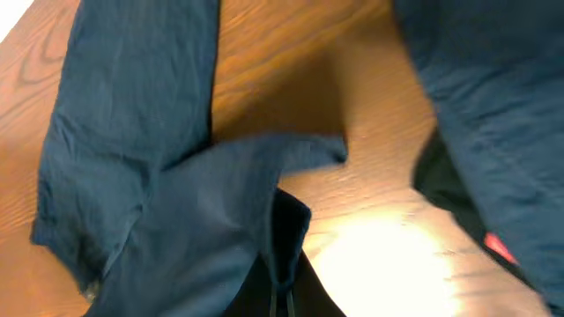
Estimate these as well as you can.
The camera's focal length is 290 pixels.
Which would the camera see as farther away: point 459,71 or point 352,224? Point 352,224
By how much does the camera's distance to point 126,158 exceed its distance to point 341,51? 12.7 cm
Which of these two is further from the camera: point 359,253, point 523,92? Point 359,253
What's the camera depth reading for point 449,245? 25.5 cm
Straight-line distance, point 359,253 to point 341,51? 20.3 cm
